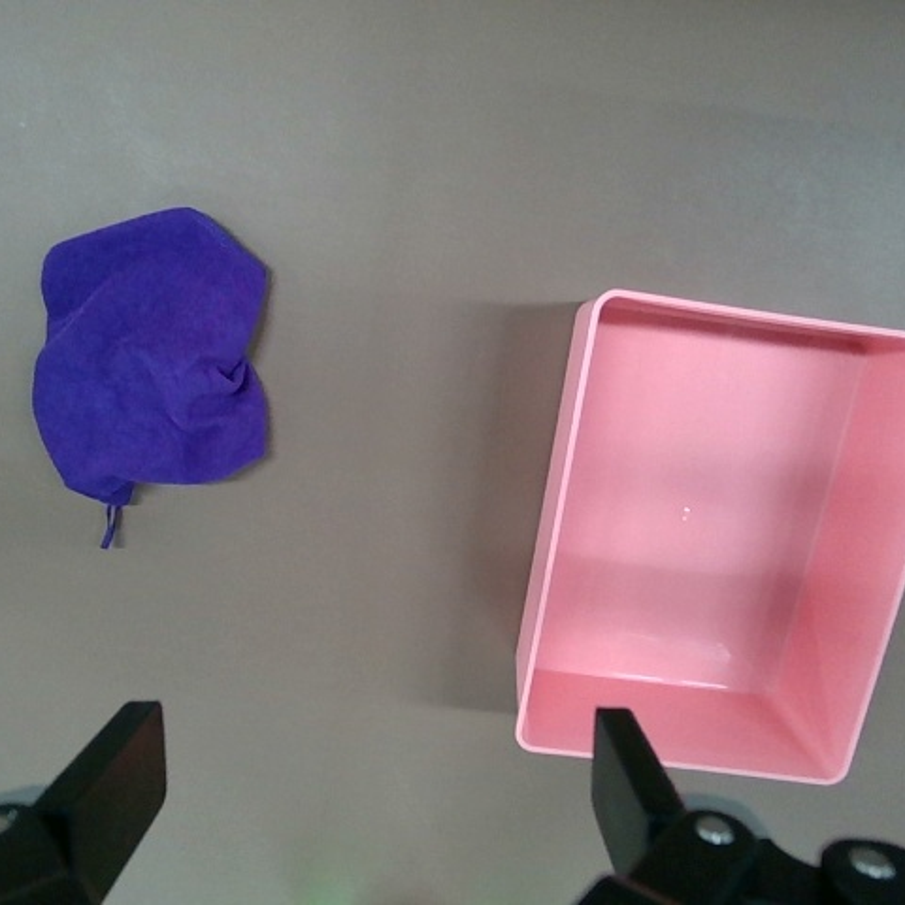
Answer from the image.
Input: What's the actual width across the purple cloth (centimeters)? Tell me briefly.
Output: Best guess: 14.6 centimetres.
